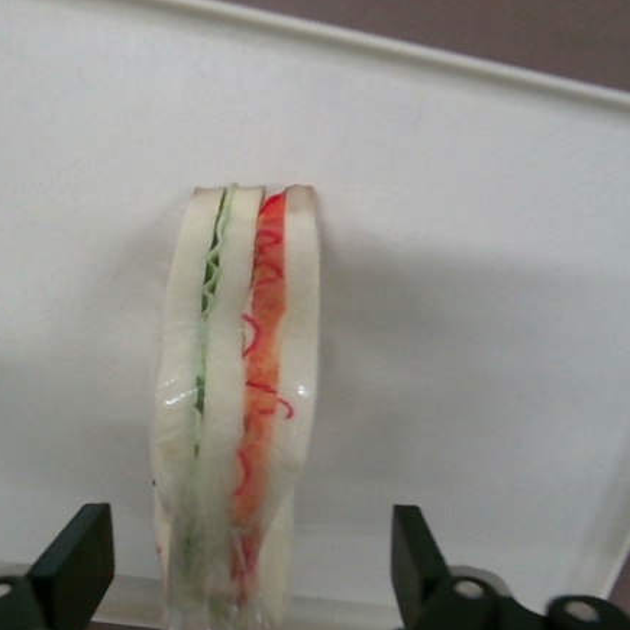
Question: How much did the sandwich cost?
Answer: The photo doesn't show a price, so I can't tell.

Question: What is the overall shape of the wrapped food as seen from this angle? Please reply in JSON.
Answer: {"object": "wrapped food", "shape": "long and narrow, with slightly curved sides"}

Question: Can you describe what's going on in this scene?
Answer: A sandwich in clear wrapping lies in a white tray, with its layers of white bread, green filling and orange-red filling facing the camera. Two black gripper fingers reach in from the bottom corners, and a brownish surface shows beyond the tray's edge.

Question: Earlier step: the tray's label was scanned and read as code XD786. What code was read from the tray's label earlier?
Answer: XD786

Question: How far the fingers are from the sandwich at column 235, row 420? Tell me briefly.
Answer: Straight-line range from the fingertips to the sandwich at column 235, row 420: 1.3 in.

